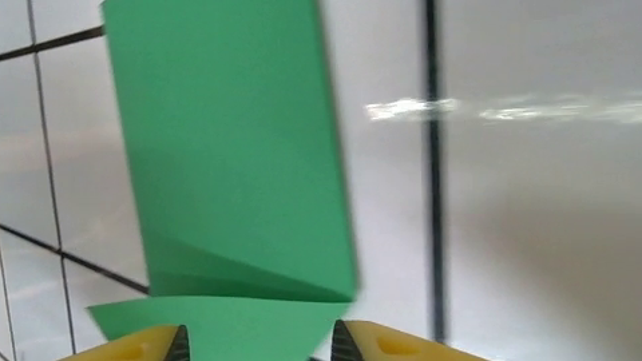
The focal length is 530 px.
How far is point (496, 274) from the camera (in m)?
0.102
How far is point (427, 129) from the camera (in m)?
0.109
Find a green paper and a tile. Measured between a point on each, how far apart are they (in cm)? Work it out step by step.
Green paper: at (252, 344), depth ~ 15.9 cm
Tile: at (99, 230), depth ~ 22.7 cm
Offset in the image plane ~ 7.0 cm
Depth offset = 22.7 - 15.9 = 6.8 cm
Straight-line distance = sqrt(offset in the image plane**2 + depth offset**2) = sqrt(7.0**2 + 6.8**2) = 9.8 cm
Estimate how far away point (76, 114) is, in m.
0.225
